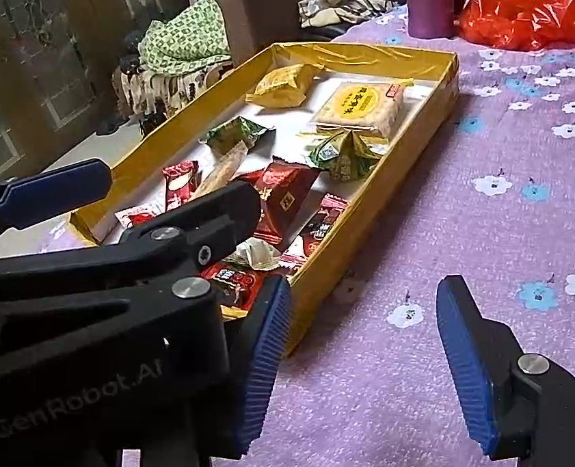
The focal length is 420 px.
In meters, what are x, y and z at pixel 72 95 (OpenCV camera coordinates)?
(-1.688, -0.972, 2.808)

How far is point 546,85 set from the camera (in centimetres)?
33.8

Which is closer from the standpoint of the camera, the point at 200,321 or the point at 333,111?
the point at 200,321

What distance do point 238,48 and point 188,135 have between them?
1.237 meters

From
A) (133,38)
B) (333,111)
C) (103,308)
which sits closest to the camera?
(103,308)

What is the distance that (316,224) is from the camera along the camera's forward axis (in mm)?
275

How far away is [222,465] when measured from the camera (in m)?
0.188

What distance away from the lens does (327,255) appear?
231 millimetres

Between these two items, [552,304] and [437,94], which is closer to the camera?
[552,304]

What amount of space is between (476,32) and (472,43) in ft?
0.064

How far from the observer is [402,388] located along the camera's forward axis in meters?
0.195

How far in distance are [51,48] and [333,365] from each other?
3233mm

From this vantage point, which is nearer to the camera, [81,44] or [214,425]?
[214,425]

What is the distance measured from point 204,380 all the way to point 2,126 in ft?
10.707

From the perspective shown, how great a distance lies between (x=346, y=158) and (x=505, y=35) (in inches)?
11.12

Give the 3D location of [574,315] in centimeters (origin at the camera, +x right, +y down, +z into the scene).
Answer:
(14.9, 4.9, 18.4)

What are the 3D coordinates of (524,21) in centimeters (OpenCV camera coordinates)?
(27.3, -24.7, 39.2)

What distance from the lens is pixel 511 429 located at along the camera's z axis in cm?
6.5

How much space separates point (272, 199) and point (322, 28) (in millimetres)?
1294

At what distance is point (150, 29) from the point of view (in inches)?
87.53

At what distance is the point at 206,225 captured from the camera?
0.369 ft

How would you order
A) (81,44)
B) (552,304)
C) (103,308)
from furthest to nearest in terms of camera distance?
(81,44) → (552,304) → (103,308)

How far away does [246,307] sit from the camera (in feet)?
0.814
